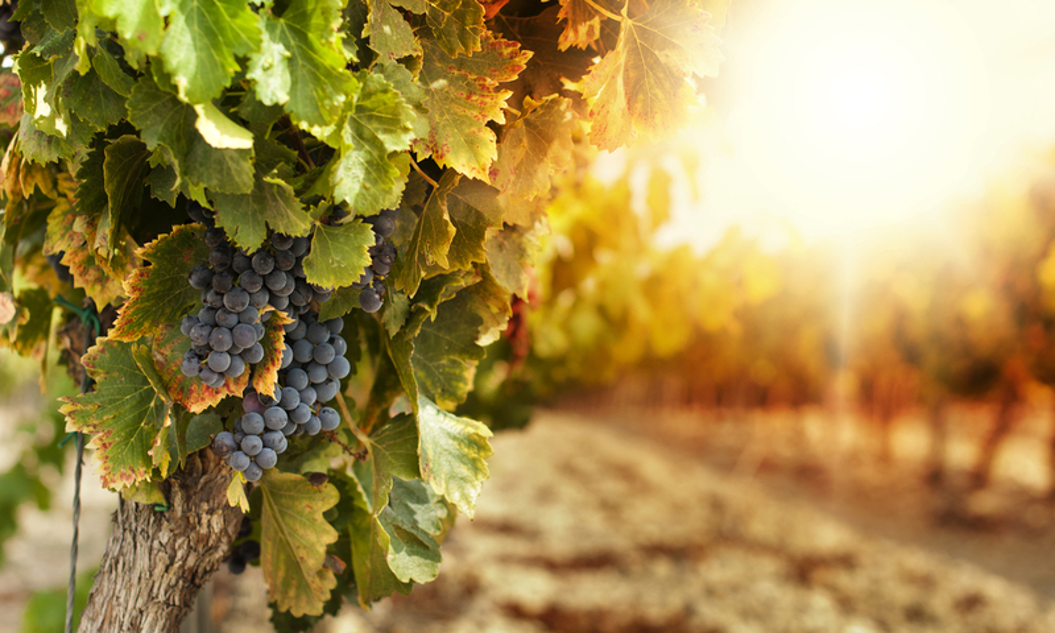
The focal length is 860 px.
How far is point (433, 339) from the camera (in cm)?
60.1
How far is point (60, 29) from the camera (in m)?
0.47
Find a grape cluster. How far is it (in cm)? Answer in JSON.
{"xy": [377, 261], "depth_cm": 51.6}
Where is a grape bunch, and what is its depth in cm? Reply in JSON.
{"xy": [224, 314], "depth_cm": 47.8}
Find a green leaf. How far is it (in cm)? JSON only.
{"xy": [119, 413], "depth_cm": 50.6}
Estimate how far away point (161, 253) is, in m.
0.48
